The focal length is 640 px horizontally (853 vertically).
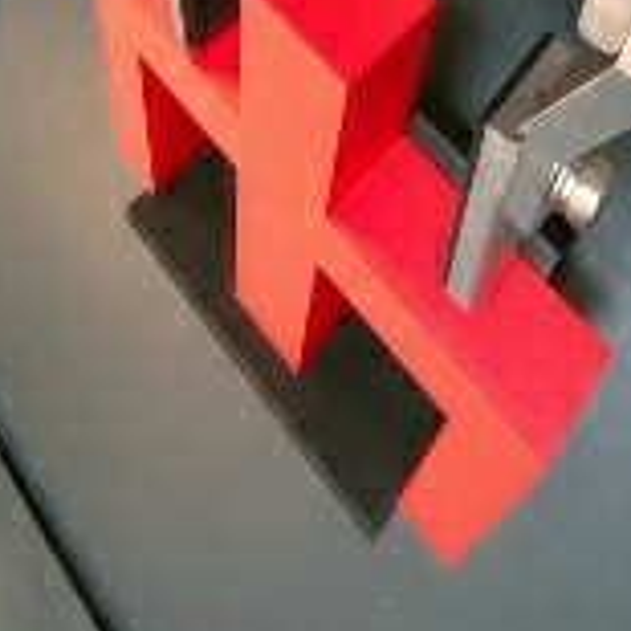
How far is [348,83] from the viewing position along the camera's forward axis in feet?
0.40

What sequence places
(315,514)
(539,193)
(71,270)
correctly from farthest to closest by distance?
(71,270) → (315,514) → (539,193)

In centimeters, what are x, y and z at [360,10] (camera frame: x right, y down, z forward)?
(0.9, -4.8, 12.9)

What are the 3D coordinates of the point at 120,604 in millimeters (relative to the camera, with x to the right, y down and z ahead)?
(-92, 102, 301)

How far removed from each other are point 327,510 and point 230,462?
45 millimetres

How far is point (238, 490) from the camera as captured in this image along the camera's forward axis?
0.26 meters

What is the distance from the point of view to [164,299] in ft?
0.88

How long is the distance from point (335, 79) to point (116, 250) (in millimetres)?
182

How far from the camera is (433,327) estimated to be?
14.3 centimetres

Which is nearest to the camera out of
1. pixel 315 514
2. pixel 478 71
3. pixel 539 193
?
pixel 539 193

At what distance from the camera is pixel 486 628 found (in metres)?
0.22

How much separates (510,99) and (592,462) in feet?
0.39

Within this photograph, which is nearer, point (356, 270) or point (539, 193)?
point (539, 193)

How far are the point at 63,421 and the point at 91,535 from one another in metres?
0.04

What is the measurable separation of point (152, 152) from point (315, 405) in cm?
8.5

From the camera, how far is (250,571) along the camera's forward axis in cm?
26.4

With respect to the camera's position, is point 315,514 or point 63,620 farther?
point 63,620

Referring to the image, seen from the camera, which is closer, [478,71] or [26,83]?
[478,71]

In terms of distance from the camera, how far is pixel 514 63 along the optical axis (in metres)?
0.20

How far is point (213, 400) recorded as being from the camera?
0.26 metres

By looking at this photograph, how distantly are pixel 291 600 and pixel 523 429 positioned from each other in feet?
0.48

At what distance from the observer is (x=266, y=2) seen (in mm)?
127

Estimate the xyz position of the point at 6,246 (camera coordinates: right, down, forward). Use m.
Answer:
(-0.156, -0.026, 0.312)
